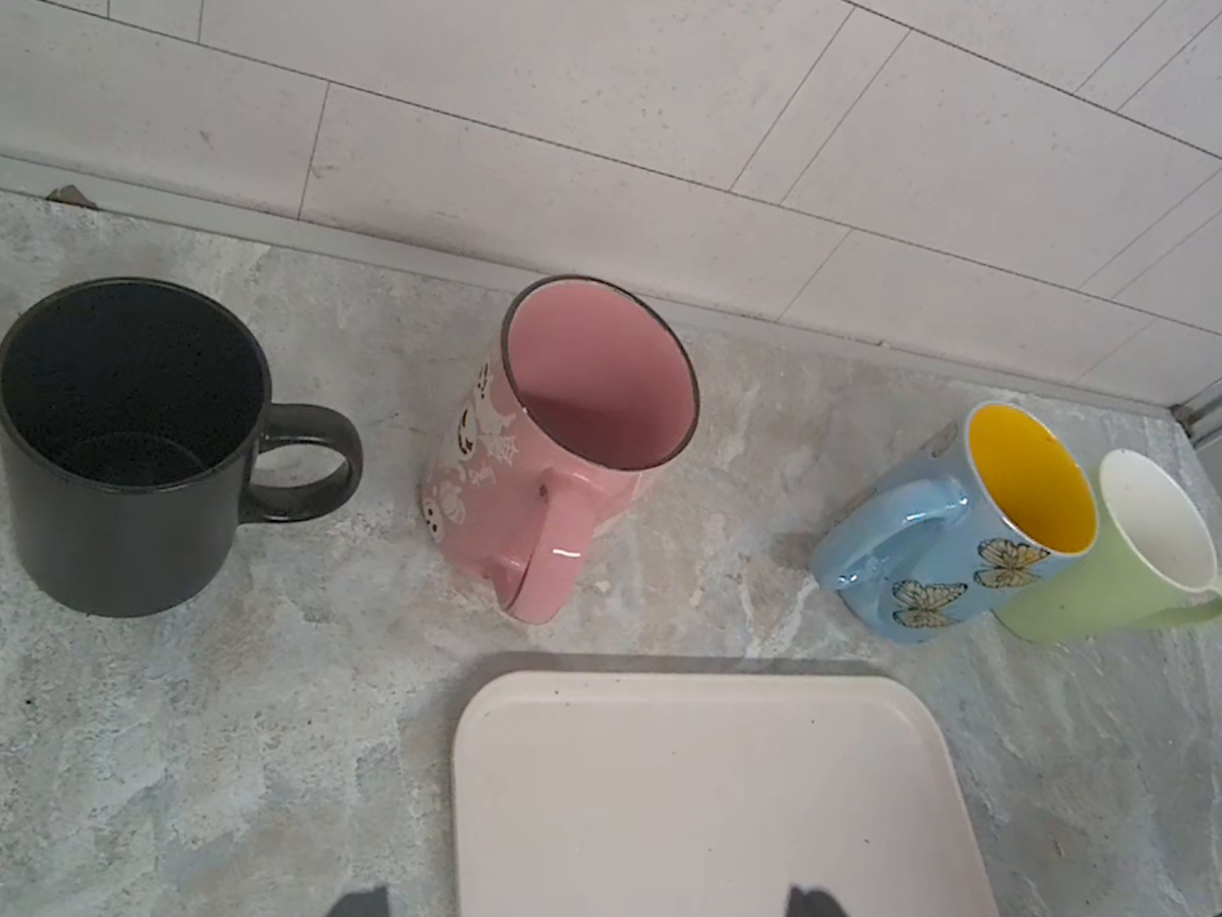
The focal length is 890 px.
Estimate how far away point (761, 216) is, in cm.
56.2
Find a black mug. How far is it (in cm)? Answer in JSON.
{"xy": [144, 419], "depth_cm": 35.7}
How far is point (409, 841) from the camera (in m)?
0.338
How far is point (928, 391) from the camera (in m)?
0.630
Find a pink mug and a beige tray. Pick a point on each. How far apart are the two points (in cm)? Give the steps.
Pink mug: at (580, 368), depth ≈ 39.7 cm
Beige tray: at (650, 796), depth ≈ 38.8 cm
Difference in the image plane ≈ 17.6 cm
Depth difference = 39.7 - 38.8 = 0.9 cm
Total distance = √(difference in the image plane² + depth difference²) = √(17.6² + 0.9²) = 17.6 cm
